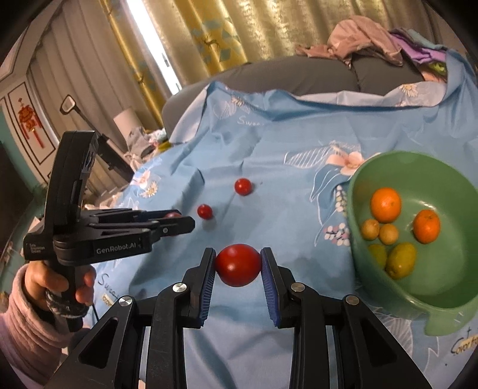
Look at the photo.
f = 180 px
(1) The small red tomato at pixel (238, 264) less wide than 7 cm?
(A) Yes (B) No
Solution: (A) Yes
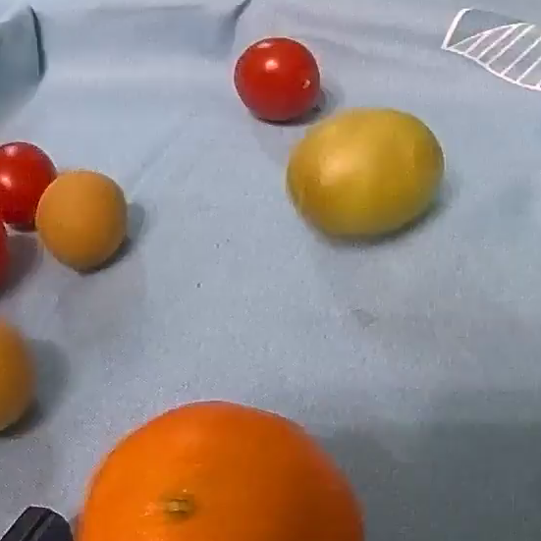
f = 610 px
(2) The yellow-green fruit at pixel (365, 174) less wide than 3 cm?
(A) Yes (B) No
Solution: (B) No
